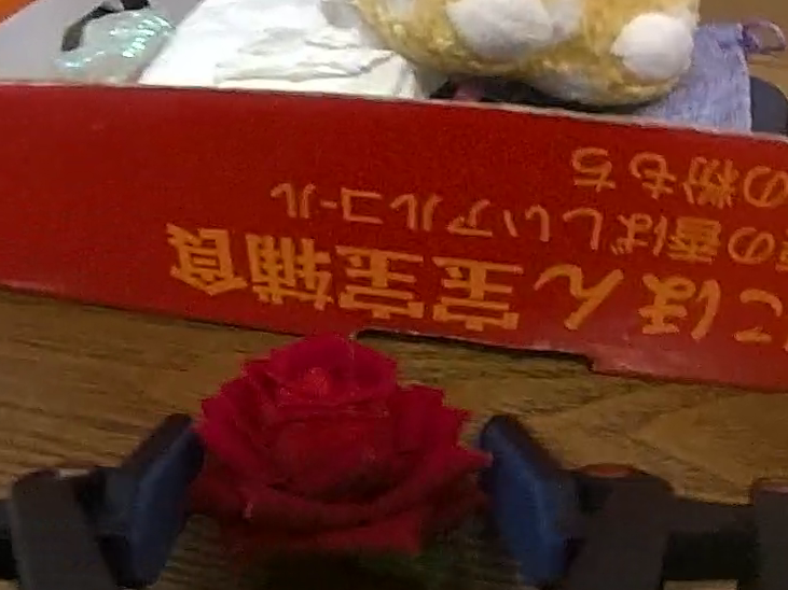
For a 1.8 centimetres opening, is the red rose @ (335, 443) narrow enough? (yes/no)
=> no
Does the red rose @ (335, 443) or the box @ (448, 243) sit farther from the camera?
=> the box
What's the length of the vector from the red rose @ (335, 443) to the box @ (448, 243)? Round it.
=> 6 centimetres
